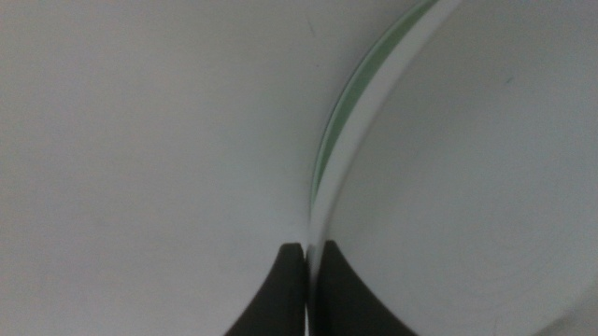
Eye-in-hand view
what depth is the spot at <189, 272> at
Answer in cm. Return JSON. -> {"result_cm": 18.1}
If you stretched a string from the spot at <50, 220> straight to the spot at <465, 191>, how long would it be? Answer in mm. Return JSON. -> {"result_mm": 159}
